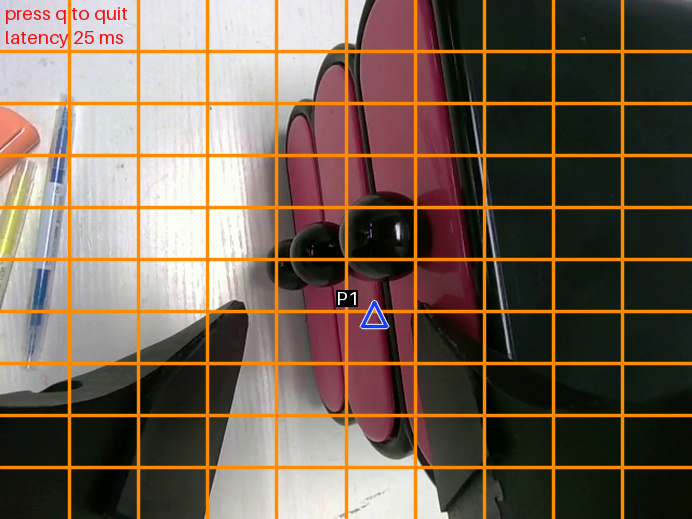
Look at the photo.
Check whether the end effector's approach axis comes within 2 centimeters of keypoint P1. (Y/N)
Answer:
N.
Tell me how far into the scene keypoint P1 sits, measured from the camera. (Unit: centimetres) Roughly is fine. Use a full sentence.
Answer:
Keypoint P1 sits 18 centimeters from the camera.
